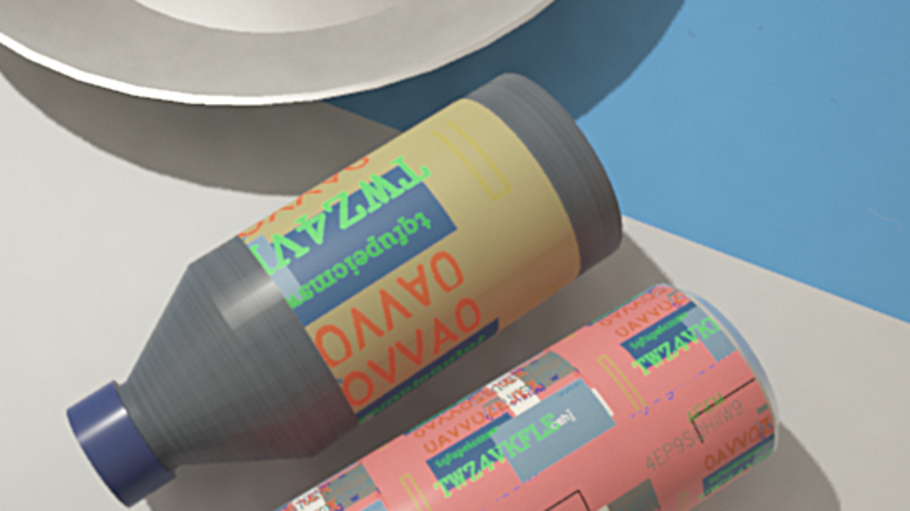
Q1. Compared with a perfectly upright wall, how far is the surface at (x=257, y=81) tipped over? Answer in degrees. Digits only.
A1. 55

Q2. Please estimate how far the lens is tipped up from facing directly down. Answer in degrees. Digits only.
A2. 23

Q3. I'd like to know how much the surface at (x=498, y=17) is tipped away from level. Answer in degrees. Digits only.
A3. 41

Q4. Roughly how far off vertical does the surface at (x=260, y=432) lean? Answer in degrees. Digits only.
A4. 27

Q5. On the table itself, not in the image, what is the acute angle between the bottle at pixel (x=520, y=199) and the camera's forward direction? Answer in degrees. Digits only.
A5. 52

